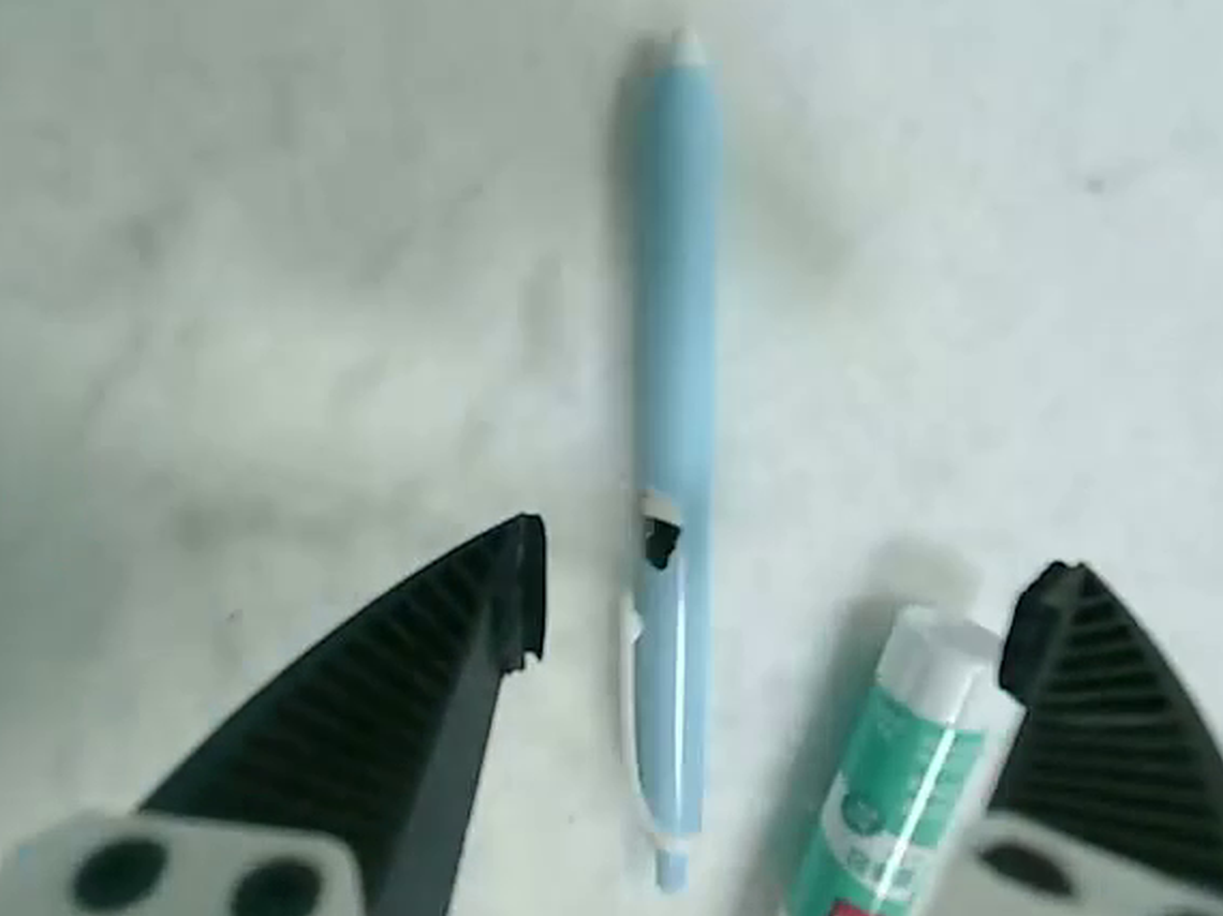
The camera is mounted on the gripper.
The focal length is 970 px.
open gripper how much for the blue pen? 1.5 cm.
I'd like to know the distance between the glue stick at pixel (902, 775) and the blue pen at pixel (674, 337). 9.1 cm.
Can u tell how long the blue pen is 16.5 cm.
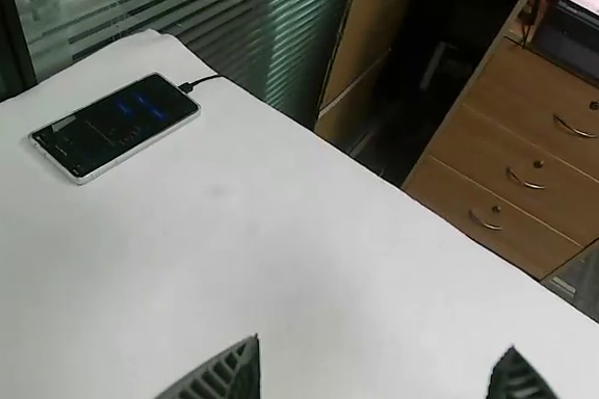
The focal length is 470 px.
Can u tell how long the phone is 13.8 cm.
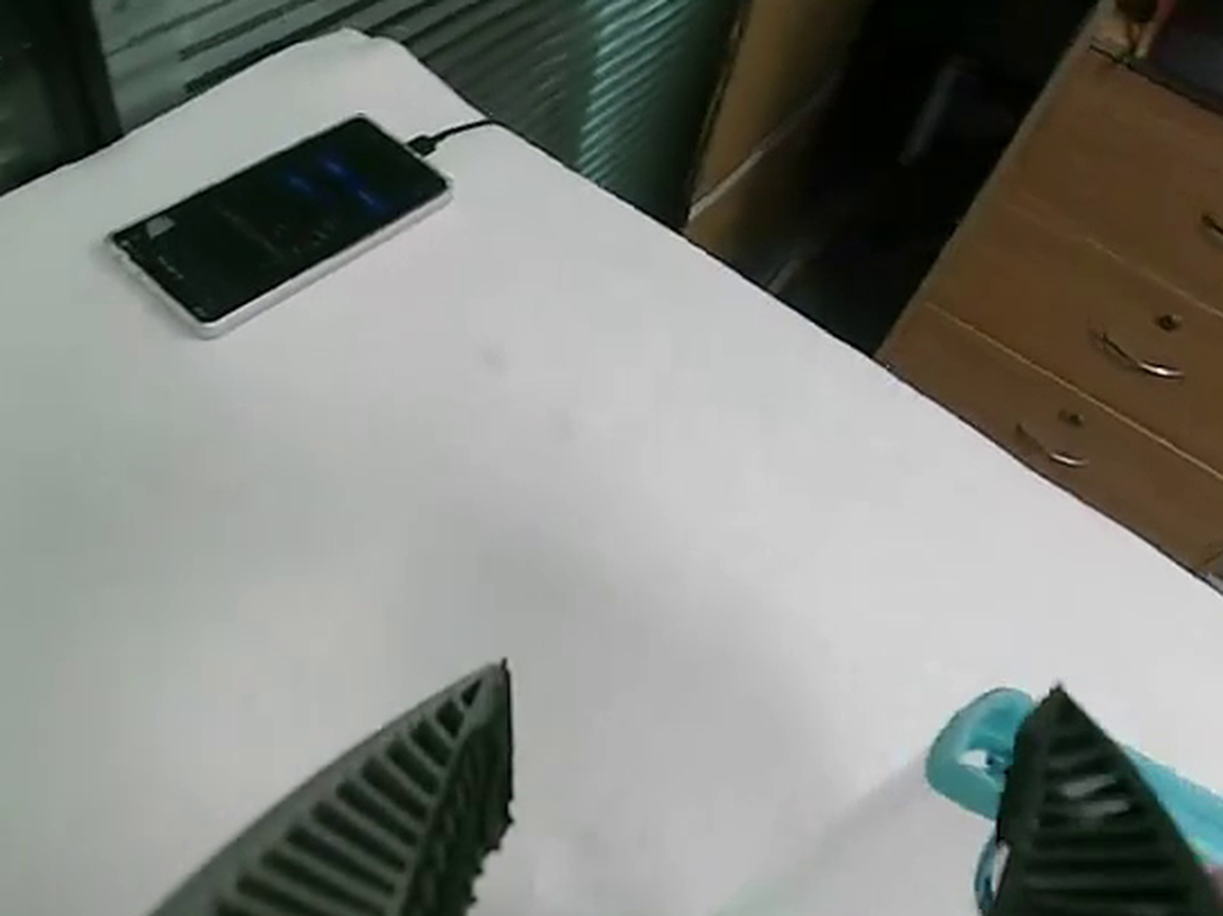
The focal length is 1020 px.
Can u tell how long the black phone is 13.4 cm.
